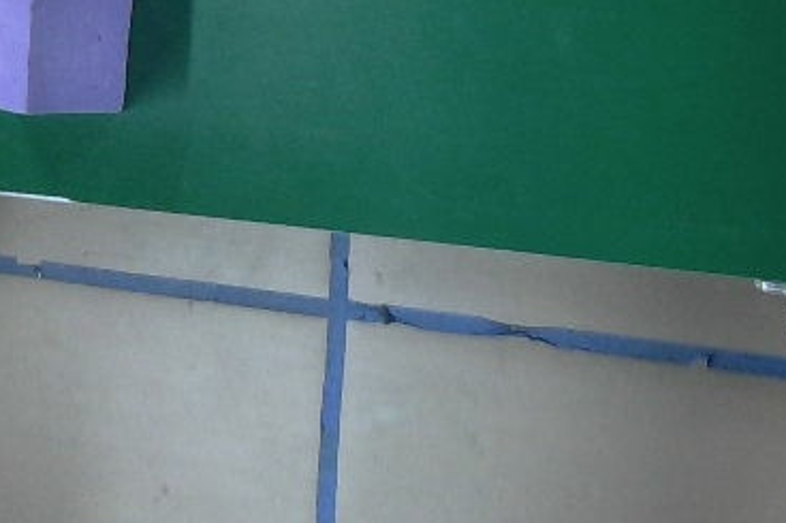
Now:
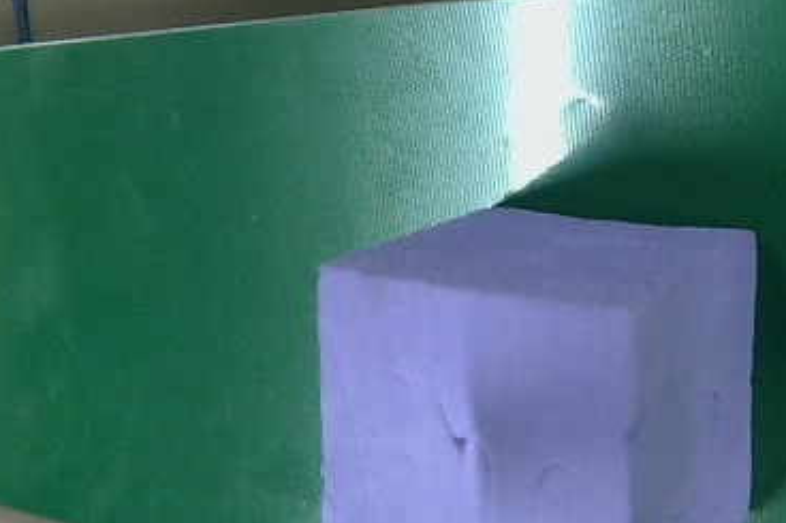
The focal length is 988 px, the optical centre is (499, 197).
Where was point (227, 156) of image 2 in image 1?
out of view
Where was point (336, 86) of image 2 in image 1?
out of view
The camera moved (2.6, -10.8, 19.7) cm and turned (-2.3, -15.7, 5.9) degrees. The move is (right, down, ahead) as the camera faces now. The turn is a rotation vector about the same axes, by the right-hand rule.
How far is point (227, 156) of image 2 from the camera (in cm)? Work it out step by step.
In image 1: out of view, so can't triangulate
Estimated depth ≈ 24.9 cm
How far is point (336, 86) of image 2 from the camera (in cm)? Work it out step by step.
In image 1: out of view, so can't triangulate
Estimated depth ≈ 22.8 cm
